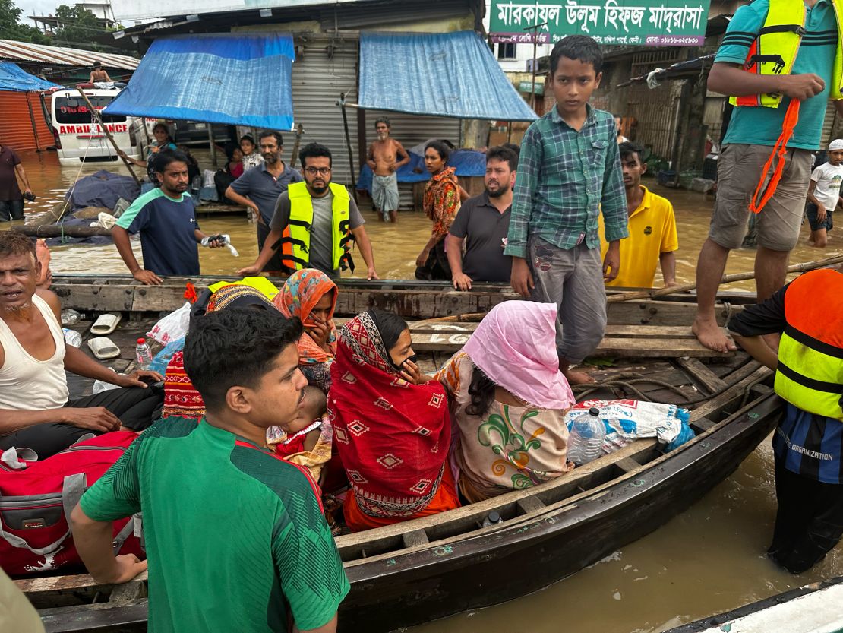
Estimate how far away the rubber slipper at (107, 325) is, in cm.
408.2
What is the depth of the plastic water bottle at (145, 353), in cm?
353.9
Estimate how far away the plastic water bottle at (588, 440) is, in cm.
277.9
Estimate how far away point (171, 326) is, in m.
3.412
